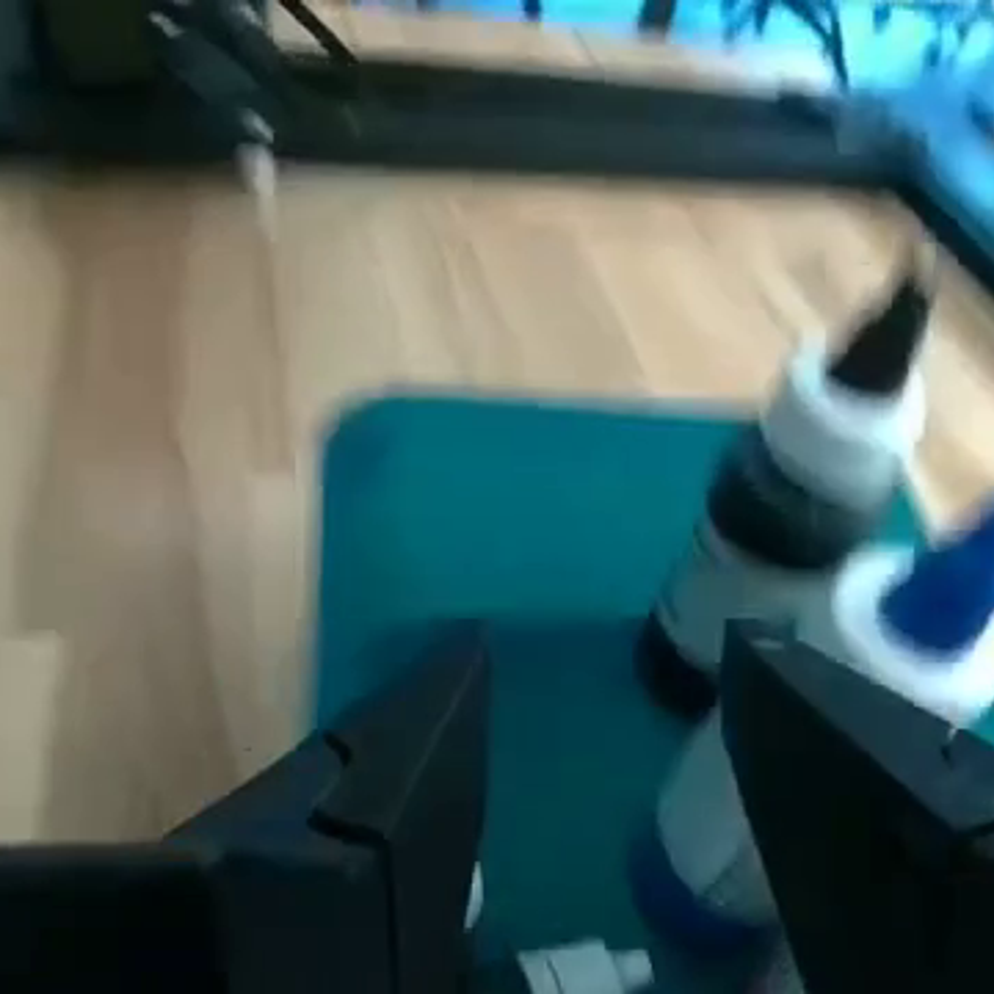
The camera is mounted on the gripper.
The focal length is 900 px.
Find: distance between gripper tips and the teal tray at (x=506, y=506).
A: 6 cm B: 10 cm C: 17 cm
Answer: B
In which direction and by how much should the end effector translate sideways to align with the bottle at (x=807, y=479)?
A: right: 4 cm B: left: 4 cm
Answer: A
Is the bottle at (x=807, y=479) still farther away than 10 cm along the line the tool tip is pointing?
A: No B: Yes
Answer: A
